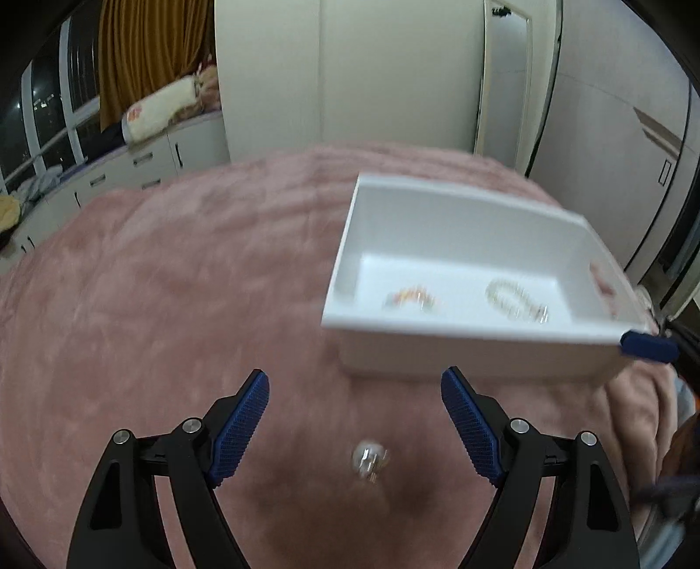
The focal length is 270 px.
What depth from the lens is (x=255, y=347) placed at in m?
0.231

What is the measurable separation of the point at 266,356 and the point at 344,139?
114.8cm

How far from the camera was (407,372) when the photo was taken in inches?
8.20

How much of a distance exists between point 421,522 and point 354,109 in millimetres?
1291

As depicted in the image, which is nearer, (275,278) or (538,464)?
(538,464)

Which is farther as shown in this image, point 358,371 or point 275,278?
point 275,278

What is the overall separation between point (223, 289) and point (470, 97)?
4.763 feet

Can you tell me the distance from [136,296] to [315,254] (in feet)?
0.769

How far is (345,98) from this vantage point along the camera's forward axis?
0.904m

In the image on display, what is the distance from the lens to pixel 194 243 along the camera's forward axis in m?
0.323

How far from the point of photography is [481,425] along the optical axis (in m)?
0.073

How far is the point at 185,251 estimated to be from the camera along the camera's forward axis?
0.311 m

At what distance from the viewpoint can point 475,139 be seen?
1139 mm

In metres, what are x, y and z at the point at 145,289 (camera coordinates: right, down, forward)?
(-0.255, -0.014, 0.261)

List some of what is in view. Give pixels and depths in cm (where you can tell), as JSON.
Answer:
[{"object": "pink blanket", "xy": [175, 271], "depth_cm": 28.6}, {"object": "pale pearl bracelet", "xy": [516, 302]}, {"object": "small clear silvery jewel", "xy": [369, 459]}, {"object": "coloured bead bracelet", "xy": [409, 296]}, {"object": "white open box", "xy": [477, 350], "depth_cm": 16.5}]

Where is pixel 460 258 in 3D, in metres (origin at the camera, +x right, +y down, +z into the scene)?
(0.130, -0.051, 0.300)

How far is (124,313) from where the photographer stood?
234 millimetres

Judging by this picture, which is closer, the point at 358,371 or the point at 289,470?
the point at 289,470
